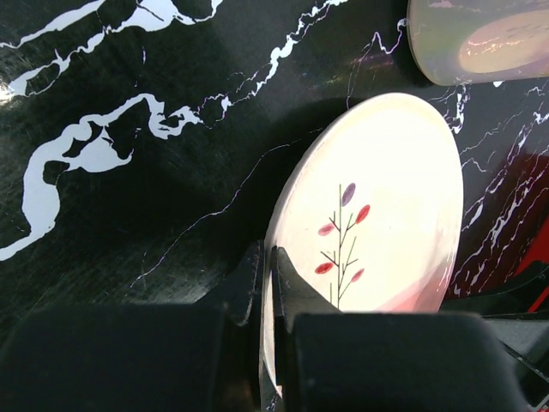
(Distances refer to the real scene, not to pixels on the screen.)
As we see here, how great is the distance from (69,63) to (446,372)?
14.5 centimetres

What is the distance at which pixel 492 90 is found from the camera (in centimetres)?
29.1

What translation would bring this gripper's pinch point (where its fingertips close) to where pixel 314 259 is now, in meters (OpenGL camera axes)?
(0.023, -0.008, -0.033)

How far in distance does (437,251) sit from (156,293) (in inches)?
8.59

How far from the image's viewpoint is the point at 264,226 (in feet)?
0.602

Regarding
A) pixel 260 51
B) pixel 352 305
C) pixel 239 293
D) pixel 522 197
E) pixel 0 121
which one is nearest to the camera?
pixel 239 293

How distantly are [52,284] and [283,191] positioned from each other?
10.3 cm

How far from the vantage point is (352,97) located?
0.201 meters

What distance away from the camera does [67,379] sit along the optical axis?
0.030 m

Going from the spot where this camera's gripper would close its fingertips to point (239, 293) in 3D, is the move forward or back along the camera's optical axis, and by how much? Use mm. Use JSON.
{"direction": "back", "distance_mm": 62}

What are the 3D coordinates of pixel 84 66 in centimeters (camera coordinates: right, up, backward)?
(-7.1, 5.3, -12.3)

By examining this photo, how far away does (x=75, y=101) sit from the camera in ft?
0.406

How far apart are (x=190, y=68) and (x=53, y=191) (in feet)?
0.245

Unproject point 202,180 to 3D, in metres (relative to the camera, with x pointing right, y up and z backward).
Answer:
(-0.034, 0.013, -0.158)

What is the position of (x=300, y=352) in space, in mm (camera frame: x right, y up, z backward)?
(2, -14, -33)

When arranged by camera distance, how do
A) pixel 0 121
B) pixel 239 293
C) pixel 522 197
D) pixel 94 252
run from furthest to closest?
pixel 522 197 > pixel 94 252 > pixel 0 121 > pixel 239 293

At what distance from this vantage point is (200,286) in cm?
16.9

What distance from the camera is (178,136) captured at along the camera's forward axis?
14.8cm

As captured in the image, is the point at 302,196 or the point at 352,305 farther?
the point at 352,305

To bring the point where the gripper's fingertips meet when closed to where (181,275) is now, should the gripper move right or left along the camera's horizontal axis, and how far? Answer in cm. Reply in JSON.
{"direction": "left", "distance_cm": 4.4}

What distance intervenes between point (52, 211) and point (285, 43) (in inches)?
5.13

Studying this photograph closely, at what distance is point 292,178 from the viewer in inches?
6.22

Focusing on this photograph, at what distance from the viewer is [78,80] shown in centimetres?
12.3

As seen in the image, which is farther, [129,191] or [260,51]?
[260,51]

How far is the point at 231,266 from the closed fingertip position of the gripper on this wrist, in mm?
37

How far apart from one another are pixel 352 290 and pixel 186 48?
16.4 centimetres

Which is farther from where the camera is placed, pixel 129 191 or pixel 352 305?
pixel 352 305
